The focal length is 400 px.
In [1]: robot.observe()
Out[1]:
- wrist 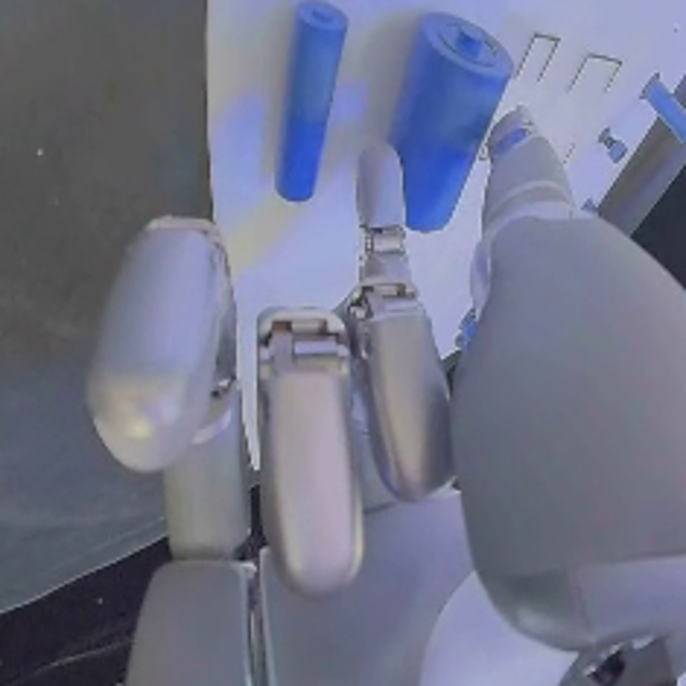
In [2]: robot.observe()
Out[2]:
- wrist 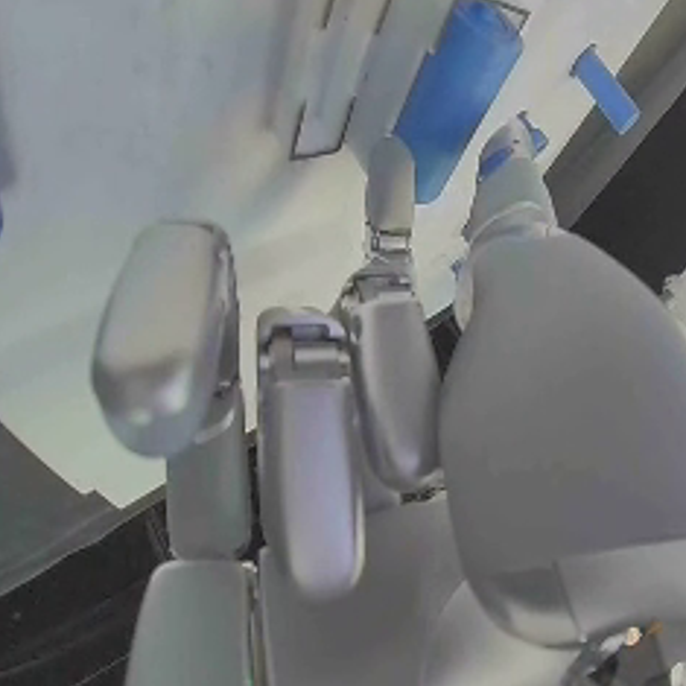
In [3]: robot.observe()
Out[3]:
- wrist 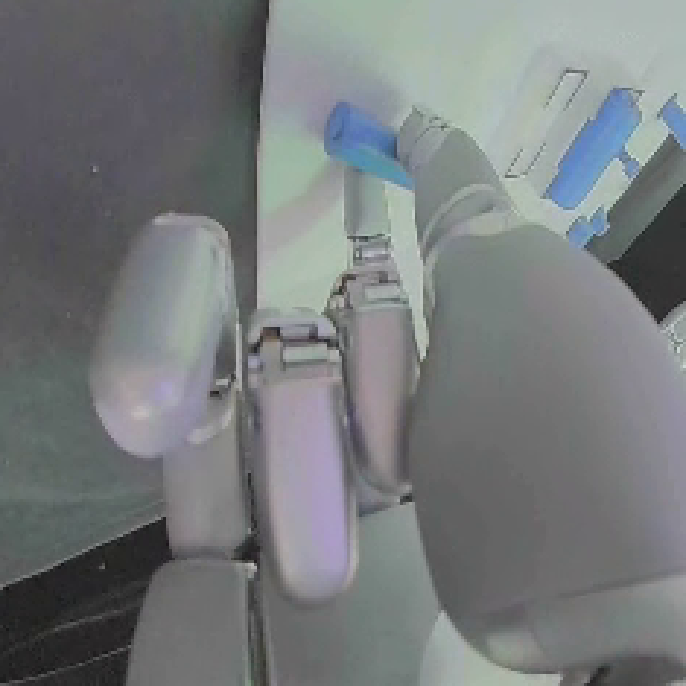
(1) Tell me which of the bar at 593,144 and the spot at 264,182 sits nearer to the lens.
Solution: the spot at 264,182
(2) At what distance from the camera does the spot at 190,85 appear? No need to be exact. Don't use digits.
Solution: ninety-four millimetres
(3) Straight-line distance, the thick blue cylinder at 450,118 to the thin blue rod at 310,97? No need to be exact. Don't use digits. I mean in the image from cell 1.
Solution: forty-two millimetres
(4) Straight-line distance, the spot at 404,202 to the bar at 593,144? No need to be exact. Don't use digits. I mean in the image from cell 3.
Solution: ninety-eight millimetres
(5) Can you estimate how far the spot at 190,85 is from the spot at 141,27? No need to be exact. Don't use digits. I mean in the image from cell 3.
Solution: twenty millimetres
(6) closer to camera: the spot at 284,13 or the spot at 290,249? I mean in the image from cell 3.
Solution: the spot at 284,13
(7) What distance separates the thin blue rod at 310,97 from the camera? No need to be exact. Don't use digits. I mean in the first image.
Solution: ninety-eight millimetres
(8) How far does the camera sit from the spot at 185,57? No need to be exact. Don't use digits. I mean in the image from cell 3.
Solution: eighty-seven millimetres
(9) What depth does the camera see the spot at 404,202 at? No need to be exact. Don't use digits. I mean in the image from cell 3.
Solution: one hundred seventy millimetres
